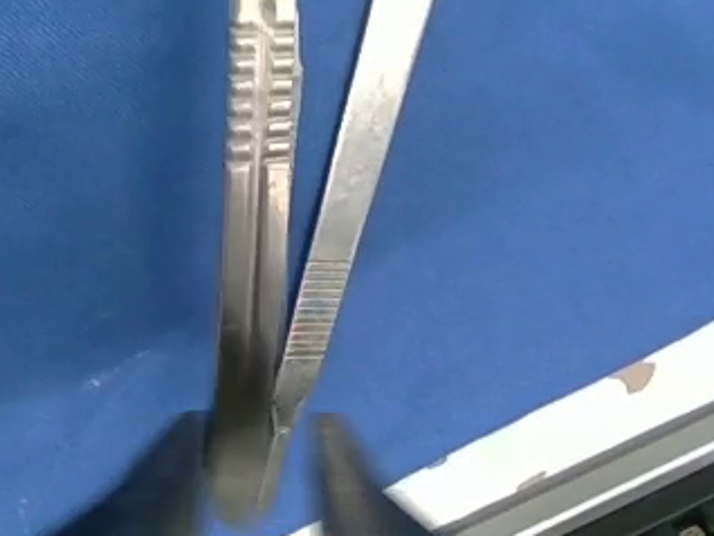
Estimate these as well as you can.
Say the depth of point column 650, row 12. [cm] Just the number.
16.5
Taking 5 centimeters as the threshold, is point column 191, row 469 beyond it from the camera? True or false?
true
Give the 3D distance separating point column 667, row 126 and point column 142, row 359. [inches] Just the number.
4.5
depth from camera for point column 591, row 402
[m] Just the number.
0.246
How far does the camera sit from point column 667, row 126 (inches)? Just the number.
7.2
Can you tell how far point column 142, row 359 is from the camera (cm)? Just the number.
16.2
